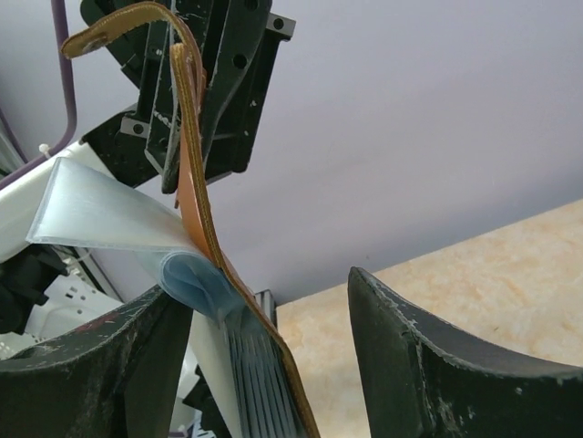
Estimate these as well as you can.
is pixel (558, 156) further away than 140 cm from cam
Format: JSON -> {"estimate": false}
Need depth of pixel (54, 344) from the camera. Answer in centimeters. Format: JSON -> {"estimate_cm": 7.8}
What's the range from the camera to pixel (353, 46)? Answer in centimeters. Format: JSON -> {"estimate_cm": 61.2}
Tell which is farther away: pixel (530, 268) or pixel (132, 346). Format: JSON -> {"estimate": "pixel (530, 268)"}
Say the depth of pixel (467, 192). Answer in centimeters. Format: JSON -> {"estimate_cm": 72.7}
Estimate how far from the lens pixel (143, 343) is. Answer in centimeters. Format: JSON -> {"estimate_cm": 9.1}
